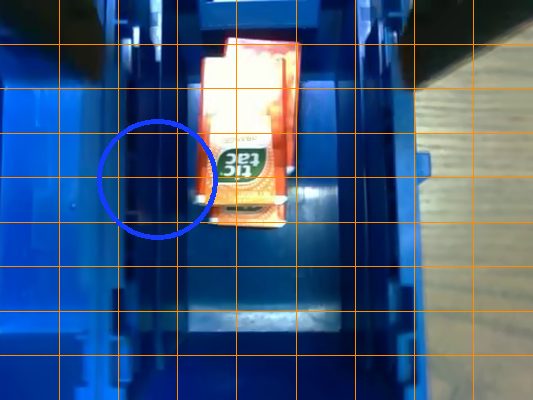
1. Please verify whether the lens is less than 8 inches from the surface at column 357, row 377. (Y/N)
Y
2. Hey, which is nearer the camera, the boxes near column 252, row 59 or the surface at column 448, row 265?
The boxes near column 252, row 59 is the nearer one.
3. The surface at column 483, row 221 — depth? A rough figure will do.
It's roughly 8 inches from the lens.
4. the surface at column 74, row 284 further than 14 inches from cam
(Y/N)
N
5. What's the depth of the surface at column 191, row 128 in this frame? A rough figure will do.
The camera is 8 inches from the surface at column 191, row 128.
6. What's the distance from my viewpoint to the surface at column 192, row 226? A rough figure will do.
It's roughly 8 inches from the lens.
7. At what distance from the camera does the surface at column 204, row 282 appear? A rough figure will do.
I'd say 7 inches.
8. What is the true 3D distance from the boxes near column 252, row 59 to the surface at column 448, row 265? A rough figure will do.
It's about 6 inches.
